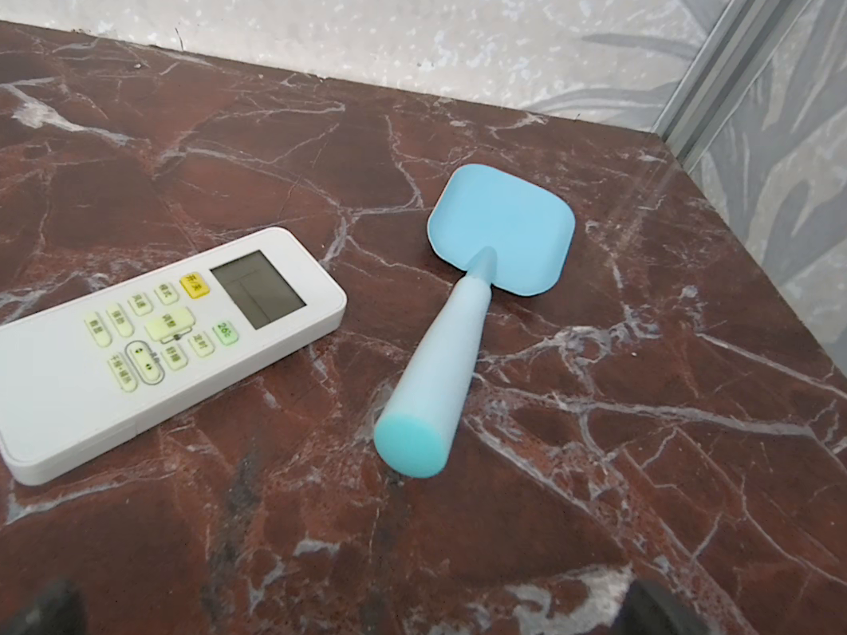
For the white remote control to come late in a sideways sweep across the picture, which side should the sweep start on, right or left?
right
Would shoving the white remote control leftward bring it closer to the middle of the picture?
no
